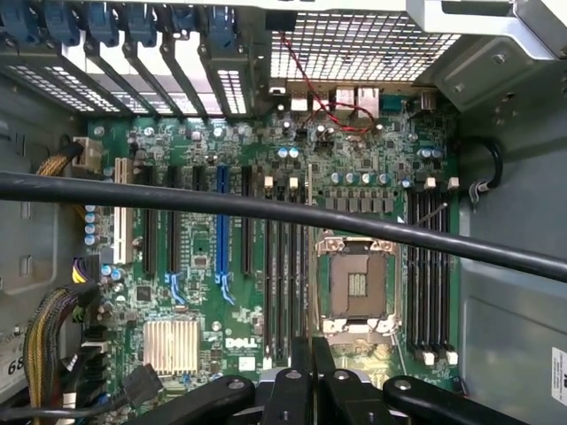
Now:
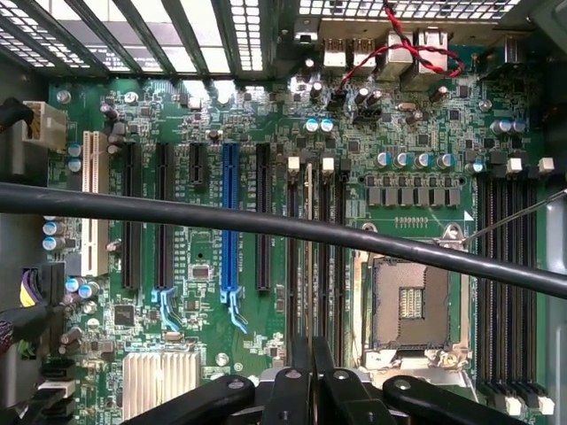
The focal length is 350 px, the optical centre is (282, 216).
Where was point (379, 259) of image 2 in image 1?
[333, 252]
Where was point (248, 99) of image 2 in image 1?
[236, 133]
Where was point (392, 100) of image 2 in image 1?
[343, 133]
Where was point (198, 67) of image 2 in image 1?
[198, 109]
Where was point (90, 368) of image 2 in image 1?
[119, 332]
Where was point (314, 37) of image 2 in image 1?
[283, 91]
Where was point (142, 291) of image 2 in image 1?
[157, 275]
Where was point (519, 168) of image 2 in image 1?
[434, 185]
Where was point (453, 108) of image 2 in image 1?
[389, 139]
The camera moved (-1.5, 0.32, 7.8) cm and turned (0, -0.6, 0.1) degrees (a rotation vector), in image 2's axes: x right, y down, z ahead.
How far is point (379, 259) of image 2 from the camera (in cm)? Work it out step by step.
Match in image 1: (333, 252)
Lens distortion: small
With the camera's turn undone = (333, 252) rotated by (0, 0.6, -0.1) degrees = (337, 252)
Disparity in x = 337 - 379 = -42 px
Pixels from centre = 337 - 282 = 55 px
Depth = (focal length * move right - pixels from centre * move ahead) / disparity = (350 * (-1.5) - 55 * 7.8) / (-42) = (-525 - 429) / (-42) = -954 / (-42) = 22.7 cm
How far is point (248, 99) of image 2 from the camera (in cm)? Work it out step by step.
Match in image 1: (236, 133)
Lens distortion: small
With the camera's turn undone = (236, 133) rotated by (0, 0.6, -0.1) degrees = (240, 133)
Disparity in y = 133 - 99 = 34 px
Pixels from centre = 133 - 216 = -83 px
Depth = (focal length * move down - pixels from centre * move ahead) / disparity = (350 * 0.32 - (-83) * 7.8) / 34 = (112 - (-647.4)) / 34 = 759.4 / 34 = 22.3 cm
